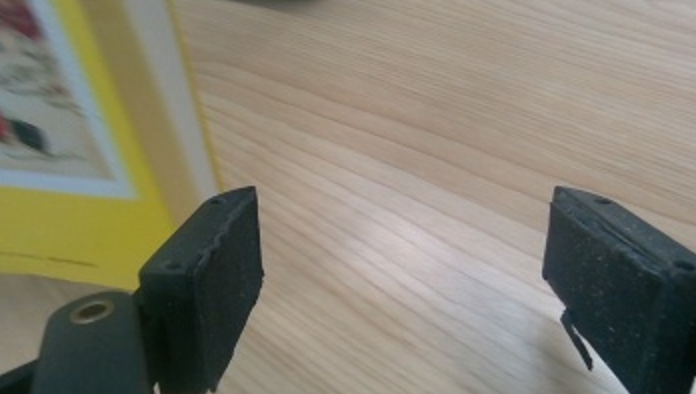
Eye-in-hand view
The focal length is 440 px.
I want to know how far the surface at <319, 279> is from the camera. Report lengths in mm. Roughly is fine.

159

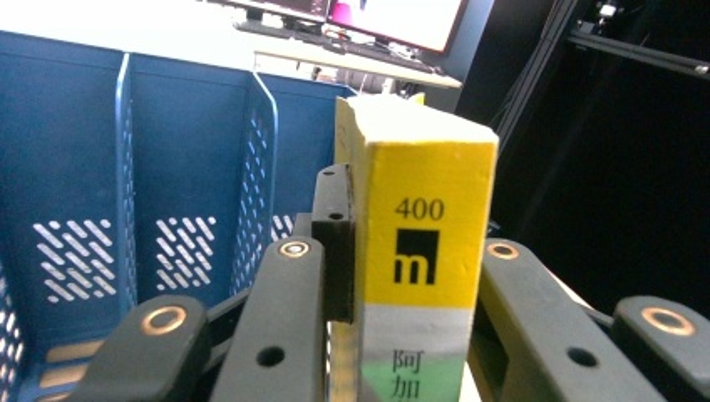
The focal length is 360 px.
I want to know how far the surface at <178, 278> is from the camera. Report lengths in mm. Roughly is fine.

355

